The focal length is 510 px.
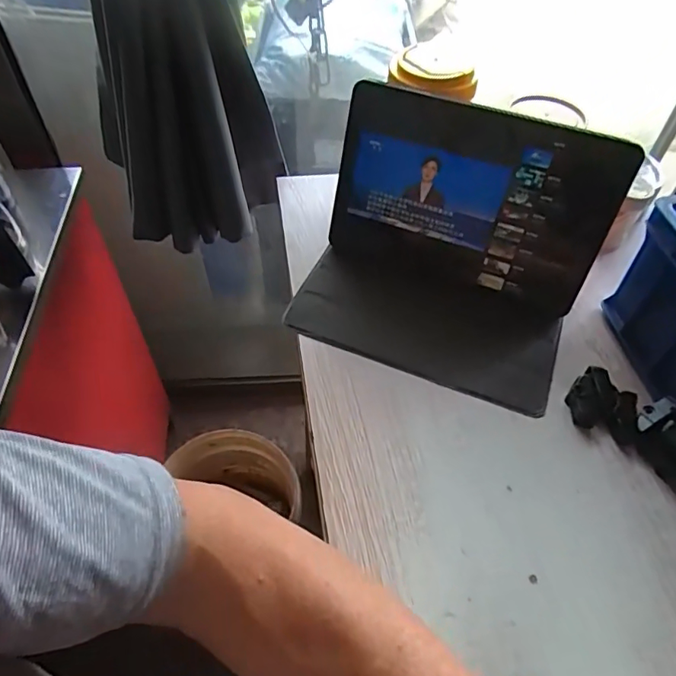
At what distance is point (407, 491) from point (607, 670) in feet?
0.54

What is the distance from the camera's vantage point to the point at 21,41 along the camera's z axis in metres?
0.79

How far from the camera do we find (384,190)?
1.658 feet

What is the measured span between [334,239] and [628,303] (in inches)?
11.65

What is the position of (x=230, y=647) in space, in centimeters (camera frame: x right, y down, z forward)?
(-5.9, 17.1, 28.3)

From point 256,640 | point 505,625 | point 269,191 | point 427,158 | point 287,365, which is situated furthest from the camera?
point 287,365

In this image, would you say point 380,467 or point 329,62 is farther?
point 329,62

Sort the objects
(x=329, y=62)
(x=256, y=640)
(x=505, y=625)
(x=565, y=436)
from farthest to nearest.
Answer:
(x=329, y=62)
(x=565, y=436)
(x=505, y=625)
(x=256, y=640)

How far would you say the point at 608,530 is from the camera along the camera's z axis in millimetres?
379

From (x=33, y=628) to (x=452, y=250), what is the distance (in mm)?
436

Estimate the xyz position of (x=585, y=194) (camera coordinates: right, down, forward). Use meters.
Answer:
(0.217, -0.126, 0.449)

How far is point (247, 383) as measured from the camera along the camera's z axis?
4.193 feet

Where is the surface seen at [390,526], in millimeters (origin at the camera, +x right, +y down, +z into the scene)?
(39, 140, 381)

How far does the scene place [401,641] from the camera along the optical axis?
0.28 m

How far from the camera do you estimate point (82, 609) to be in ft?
0.78

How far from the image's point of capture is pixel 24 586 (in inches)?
8.67

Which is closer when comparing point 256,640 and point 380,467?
point 256,640

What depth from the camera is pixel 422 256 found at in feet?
1.71

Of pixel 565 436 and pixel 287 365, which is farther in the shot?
pixel 287 365

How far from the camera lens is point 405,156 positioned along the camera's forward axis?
48.2cm

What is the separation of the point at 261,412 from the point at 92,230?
0.61 meters

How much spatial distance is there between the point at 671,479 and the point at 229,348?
3.383 feet

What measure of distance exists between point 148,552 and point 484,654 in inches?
8.78
